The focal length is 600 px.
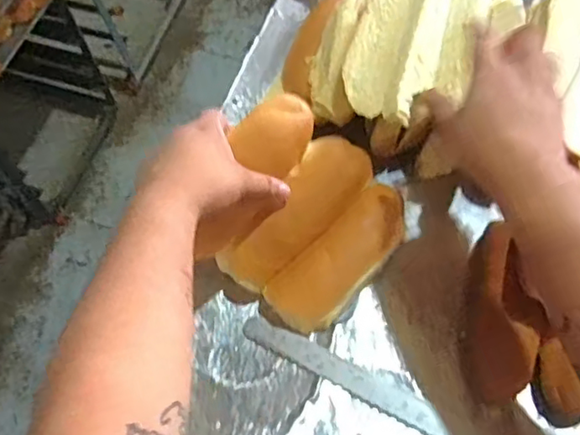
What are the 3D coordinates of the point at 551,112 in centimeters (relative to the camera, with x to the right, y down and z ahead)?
(16.9, -6.7, 37.9)

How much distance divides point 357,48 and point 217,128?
0.509 ft

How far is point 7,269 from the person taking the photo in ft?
5.00

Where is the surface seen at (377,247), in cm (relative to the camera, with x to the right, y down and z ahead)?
(7.8, 2.7, 52.4)

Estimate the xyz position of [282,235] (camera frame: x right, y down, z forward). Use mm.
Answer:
(-4, 16, 504)

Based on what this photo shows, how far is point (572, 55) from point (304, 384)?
0.35 m

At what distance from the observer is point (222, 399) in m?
0.50

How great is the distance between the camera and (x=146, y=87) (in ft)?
5.70

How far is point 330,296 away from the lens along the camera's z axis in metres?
0.51

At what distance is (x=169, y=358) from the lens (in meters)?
0.31

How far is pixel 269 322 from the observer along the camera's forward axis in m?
0.53

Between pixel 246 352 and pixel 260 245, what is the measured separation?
0.306ft

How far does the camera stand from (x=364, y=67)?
52.8 cm

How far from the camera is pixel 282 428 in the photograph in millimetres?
481

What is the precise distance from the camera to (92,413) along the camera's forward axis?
0.869 feet

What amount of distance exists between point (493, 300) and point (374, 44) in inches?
9.55
